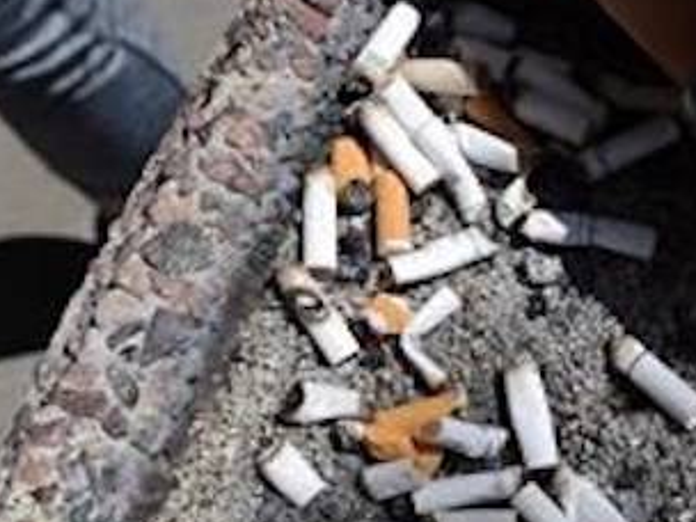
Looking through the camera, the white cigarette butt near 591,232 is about 797 millimetres away.
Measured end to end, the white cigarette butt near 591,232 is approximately 31 millimetres.
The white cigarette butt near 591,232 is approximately 7 millimetres in width.
